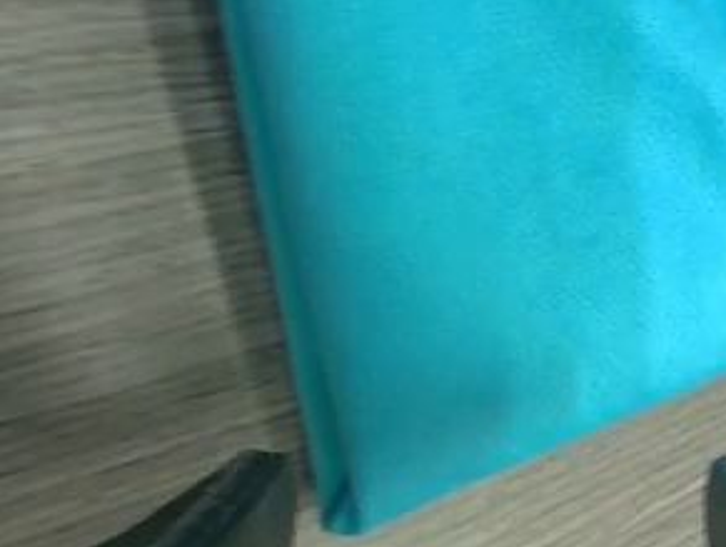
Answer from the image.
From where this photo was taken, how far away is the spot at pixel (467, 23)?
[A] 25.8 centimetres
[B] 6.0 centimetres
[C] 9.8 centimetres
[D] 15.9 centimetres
D

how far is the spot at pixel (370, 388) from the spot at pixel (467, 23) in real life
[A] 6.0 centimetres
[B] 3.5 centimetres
A

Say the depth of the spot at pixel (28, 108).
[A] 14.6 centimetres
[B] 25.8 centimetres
A

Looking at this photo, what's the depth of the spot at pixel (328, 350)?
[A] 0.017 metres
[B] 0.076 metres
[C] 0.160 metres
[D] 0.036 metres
C

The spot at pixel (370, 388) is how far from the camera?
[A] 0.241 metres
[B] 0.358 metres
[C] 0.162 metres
C

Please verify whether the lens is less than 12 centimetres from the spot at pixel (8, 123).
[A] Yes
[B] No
B

